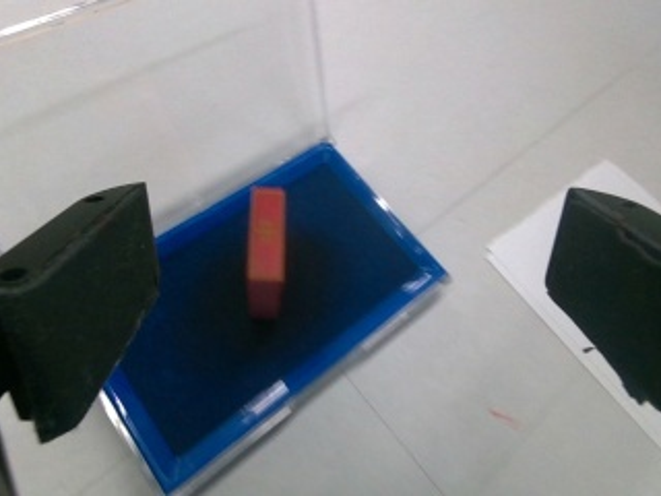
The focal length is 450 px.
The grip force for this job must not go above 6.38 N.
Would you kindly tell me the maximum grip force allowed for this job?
The maximum grip force allowed is 6.38 N.
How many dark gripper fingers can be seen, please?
Two gripper fingers.
How much distance separates the camera from the spot at pixel column 523, row 184? No need to be exact. Reply in plain English.
Maybe 9 in.
In this picture, how far from the camera is the case at pixel column 195, row 381? No need to be exact. Reply in plain English.
Depth: 6 in.
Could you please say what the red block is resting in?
In the blue tray.
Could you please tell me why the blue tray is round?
The blue tray is actually rectangular, not round.
